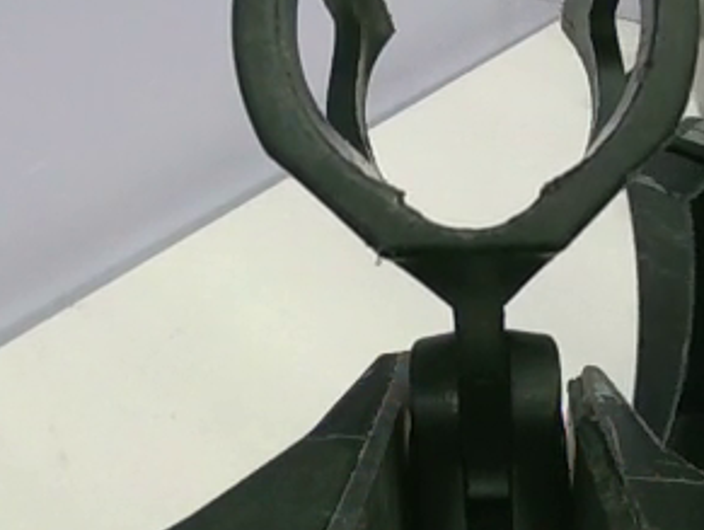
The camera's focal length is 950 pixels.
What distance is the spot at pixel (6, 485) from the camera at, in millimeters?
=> 481
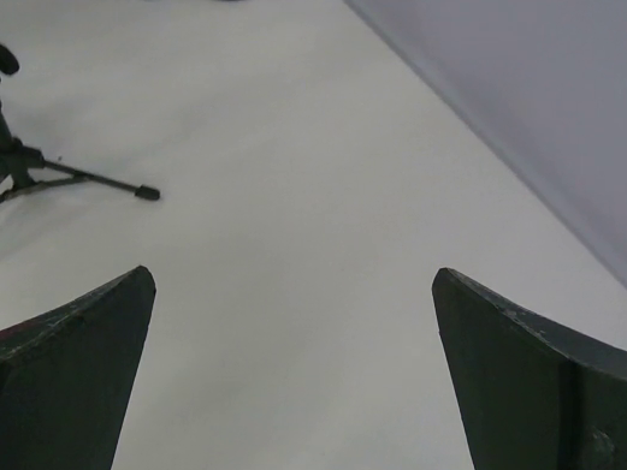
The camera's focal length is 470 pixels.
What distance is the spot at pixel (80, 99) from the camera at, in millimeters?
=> 470
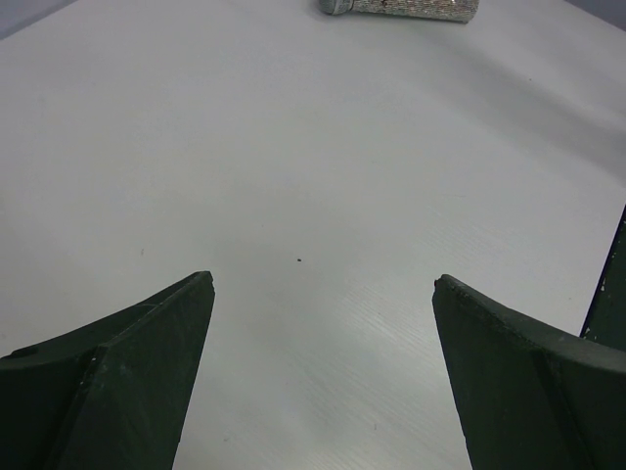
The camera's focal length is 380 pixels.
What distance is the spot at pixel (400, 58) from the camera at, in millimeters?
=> 511
